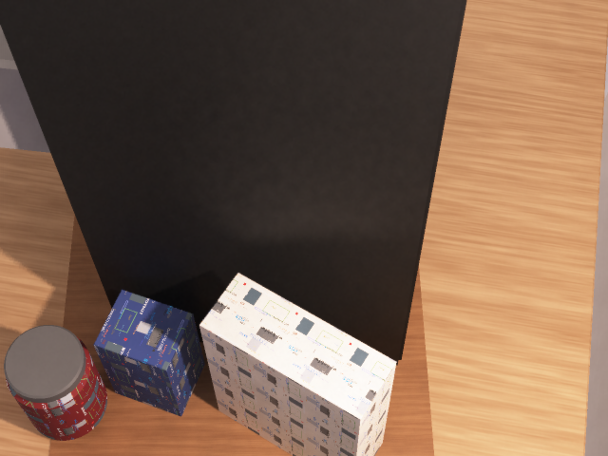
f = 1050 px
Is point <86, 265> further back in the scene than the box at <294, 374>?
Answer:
yes
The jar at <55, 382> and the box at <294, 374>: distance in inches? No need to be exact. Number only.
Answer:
10
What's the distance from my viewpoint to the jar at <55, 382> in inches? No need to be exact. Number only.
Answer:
38
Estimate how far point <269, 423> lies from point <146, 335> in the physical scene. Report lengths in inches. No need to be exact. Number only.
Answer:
6
